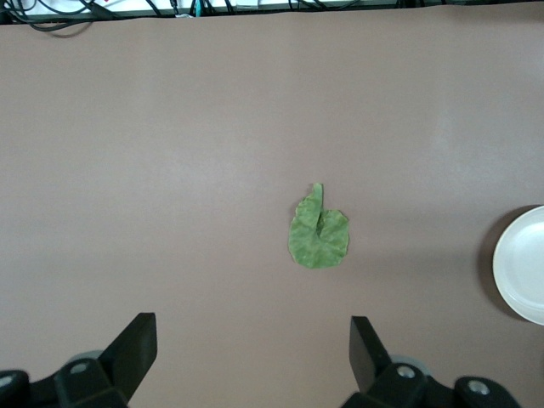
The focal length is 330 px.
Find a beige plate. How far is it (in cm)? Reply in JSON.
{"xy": [519, 263], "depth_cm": 53.7}
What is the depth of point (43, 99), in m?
0.605
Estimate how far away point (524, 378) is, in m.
0.557
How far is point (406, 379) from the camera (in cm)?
10.0
